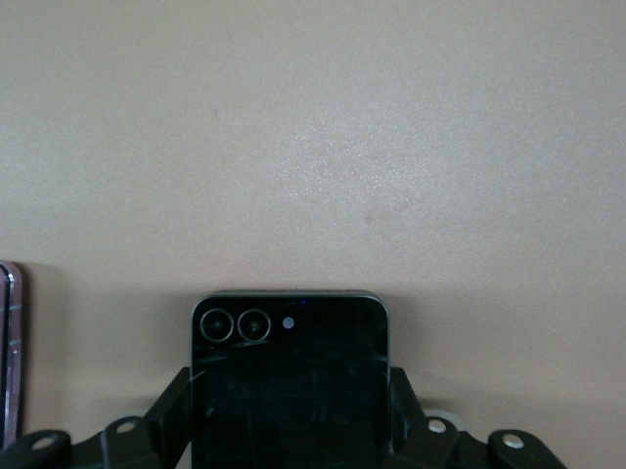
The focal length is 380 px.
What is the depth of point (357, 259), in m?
0.148
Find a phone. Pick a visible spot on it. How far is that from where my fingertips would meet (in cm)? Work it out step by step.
Where the fingertips would meet: at (292, 382), depth ≈ 16.4 cm
Phone: at (290, 365), depth ≈ 13.4 cm
Forward = object depth − fingertip depth = 13.4 − 16.4 = -3.0 cm
Right of the fingertips ≈ 0.1 cm
Down from the fingertips ≈ -1.7 cm
Straight-line distance = √(forward² + right² + down²) = √((-3.0)² + 0.1² + (-1.7)²) = 3.4 cm
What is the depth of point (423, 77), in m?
0.148
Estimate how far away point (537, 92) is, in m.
0.146
